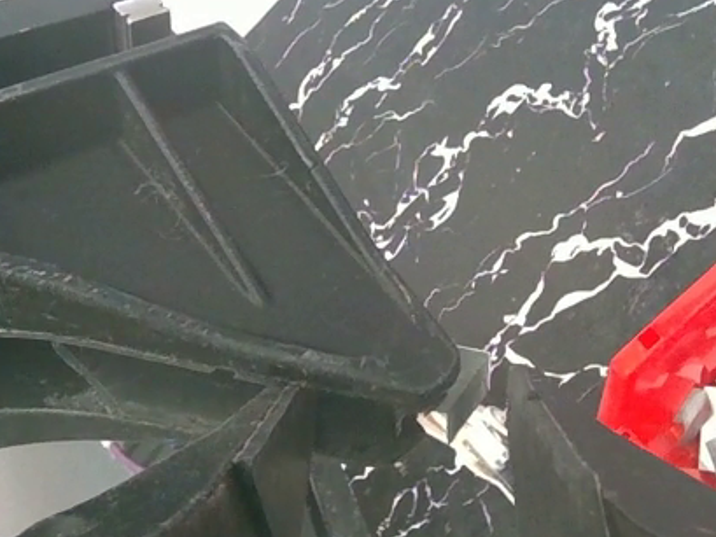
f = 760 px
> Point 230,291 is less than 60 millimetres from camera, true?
No.
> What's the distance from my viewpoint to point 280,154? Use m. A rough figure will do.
Looks like 0.15 metres.
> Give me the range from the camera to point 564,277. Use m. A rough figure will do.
I'd say 0.39 metres.
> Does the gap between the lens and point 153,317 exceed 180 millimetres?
No.
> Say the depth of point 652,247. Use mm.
Around 367 millimetres.
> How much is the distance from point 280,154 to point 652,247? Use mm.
It comes to 274 millimetres.
